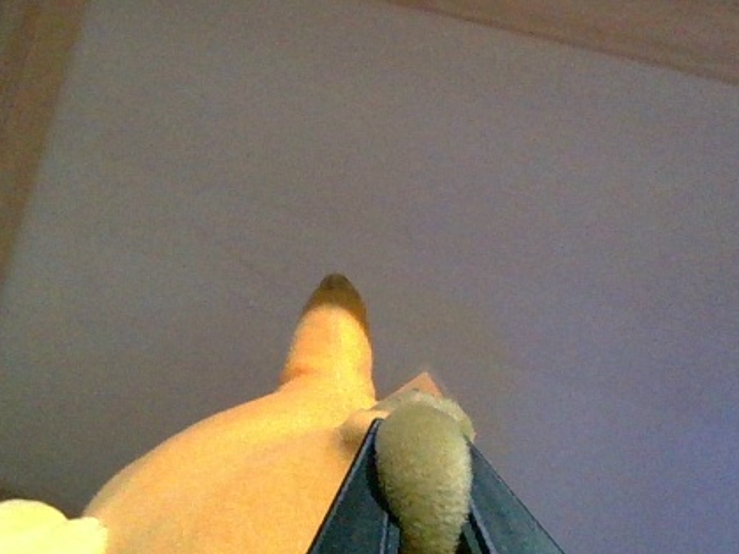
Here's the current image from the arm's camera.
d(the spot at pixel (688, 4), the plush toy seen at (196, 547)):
34.7 cm.
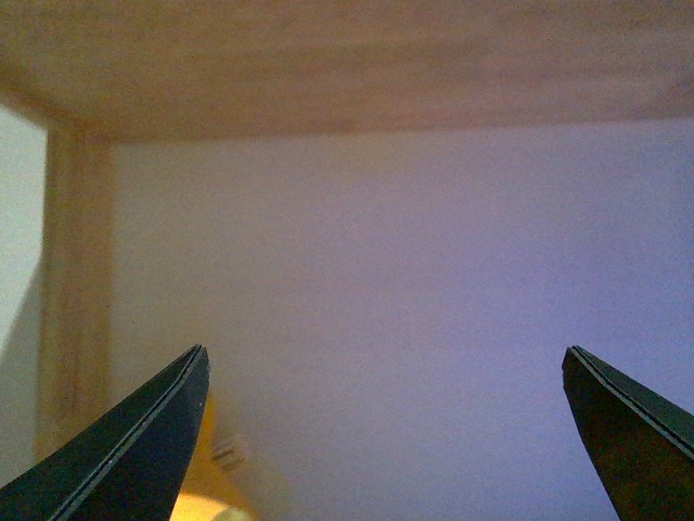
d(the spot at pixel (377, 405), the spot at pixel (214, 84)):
30.7 cm.
